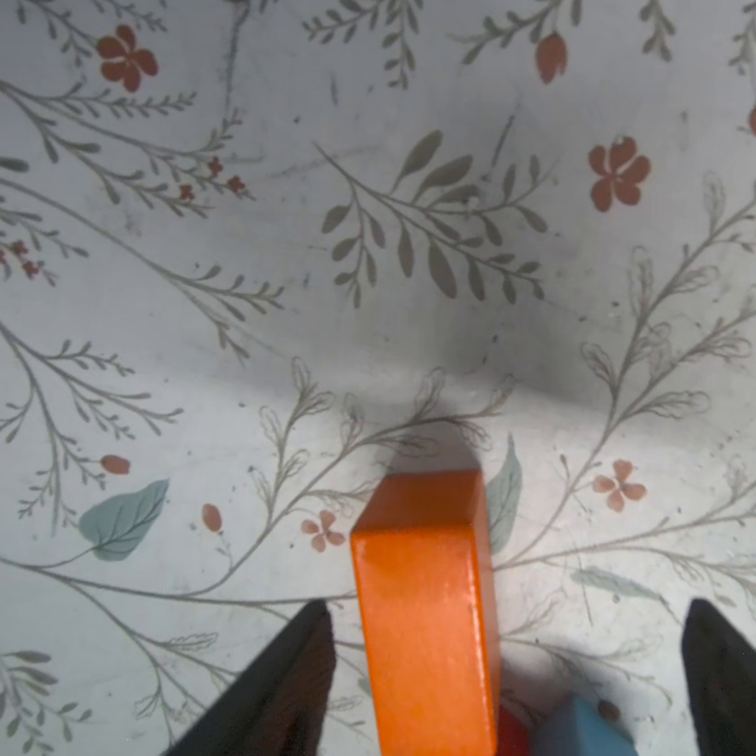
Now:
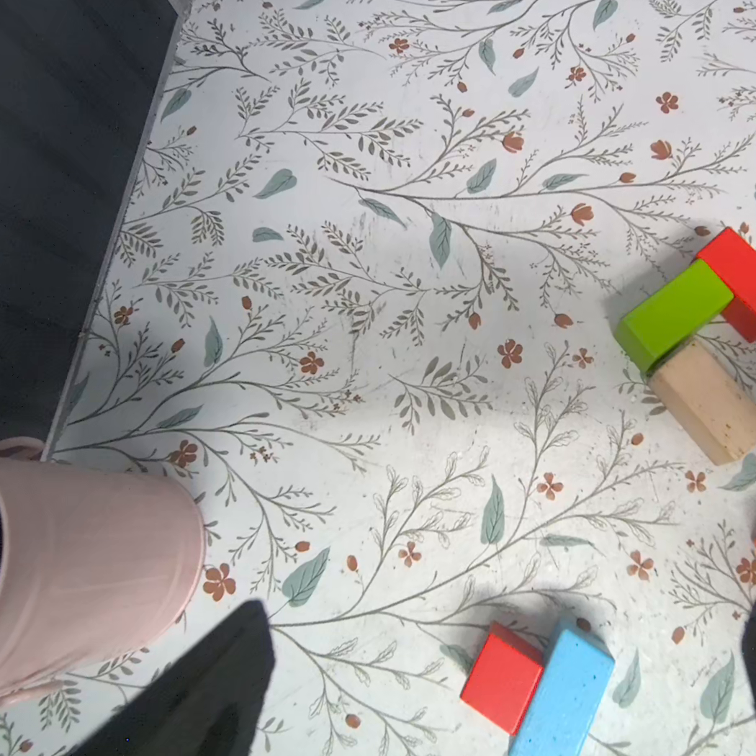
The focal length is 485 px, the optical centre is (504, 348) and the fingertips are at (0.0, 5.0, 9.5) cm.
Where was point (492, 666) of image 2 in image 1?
out of view
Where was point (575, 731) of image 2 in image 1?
out of view
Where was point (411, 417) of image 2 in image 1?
[357, 266]
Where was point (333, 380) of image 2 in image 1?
[179, 121]
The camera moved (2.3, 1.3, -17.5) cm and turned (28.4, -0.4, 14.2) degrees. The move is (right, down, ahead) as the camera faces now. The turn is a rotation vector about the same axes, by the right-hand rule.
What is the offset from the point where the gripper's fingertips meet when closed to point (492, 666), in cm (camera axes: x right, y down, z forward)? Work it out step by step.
Match in image 1: out of view, so can't triangulate
Depth by eye ≈ 23.0 cm
Right of the camera ≈ -0.6 cm
Down from the camera ≈ 14.1 cm
From the fingertips = (right, down, depth) - fingertips = (-0.6, 14.1, 23.0) - (0.0, 5.0, 9.5) = (-0.6, 9.1, 13.5) cm
Between the fingers? no
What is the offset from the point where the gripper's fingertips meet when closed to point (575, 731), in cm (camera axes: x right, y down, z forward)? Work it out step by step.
Match in image 1: out of view, so can't triangulate
Depth by eye ≈ 22.0 cm
Right of the camera ≈ 3.2 cm
Down from the camera ≈ 16.3 cm
From the fingertips = (right, down, depth) - fingertips = (3.2, 16.3, 22.0) - (0.0, 5.0, 9.5) = (3.2, 11.3, 12.5) cm
Between the fingers? no
